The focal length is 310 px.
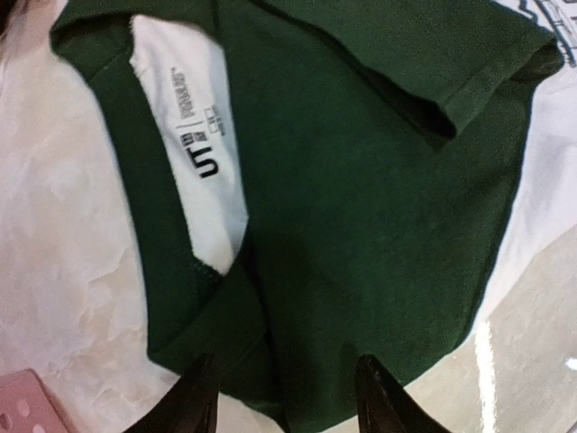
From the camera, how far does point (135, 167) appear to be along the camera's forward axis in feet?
0.39

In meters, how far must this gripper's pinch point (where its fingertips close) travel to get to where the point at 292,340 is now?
0.03

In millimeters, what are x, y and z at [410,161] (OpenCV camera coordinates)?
(55, -22, 127)

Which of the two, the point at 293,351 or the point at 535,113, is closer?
the point at 293,351

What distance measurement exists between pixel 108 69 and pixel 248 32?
0.07m

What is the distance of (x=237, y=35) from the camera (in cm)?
12.5

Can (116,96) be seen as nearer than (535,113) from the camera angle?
Yes

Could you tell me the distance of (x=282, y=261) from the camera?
0.398ft

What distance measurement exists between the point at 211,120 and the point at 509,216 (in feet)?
0.51

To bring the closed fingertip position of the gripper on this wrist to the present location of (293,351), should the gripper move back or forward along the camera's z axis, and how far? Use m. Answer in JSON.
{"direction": "forward", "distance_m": 0.025}

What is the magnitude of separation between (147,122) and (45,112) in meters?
0.06

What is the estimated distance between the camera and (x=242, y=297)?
0.12 metres

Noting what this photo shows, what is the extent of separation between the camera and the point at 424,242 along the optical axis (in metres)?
0.13

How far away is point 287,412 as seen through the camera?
0.376 feet

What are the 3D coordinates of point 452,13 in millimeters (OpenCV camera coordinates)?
(86, -103, 120)

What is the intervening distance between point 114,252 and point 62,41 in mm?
116

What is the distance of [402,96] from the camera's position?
0.402 ft

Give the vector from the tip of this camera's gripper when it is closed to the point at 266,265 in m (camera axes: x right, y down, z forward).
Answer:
(-0.008, -0.031, 0.028)

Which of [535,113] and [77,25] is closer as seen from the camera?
[77,25]

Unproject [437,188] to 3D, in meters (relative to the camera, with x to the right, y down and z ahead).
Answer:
(0.069, -0.011, 0.128)

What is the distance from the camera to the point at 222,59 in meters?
0.13

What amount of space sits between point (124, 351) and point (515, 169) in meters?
0.21

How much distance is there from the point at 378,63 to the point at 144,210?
11.9 cm

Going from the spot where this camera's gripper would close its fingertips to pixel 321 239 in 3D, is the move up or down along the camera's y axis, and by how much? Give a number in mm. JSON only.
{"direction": "up", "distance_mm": 41}

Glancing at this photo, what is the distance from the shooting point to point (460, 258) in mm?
125
